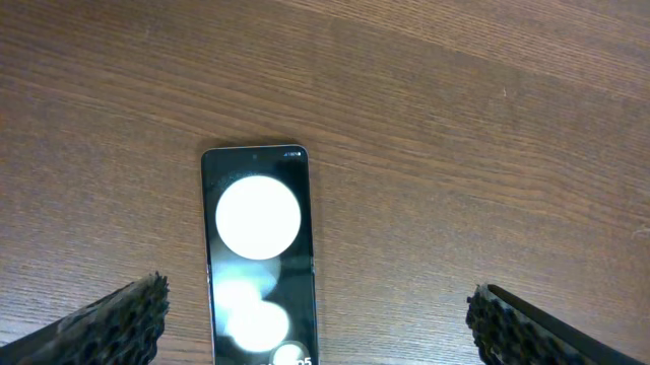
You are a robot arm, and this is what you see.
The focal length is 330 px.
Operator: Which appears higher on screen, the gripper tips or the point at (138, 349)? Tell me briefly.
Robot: In the image, the gripper tips appear higher than the point at (138, 349).
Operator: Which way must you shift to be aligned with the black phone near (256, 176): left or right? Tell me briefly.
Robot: Left.
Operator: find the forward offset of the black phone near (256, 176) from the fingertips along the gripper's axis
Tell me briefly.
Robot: Close to 132 mm.
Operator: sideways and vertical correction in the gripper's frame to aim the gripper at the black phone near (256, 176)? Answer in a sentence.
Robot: Move 46 mm left and 23 mm down.
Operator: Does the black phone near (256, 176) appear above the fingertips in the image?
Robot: Yes.
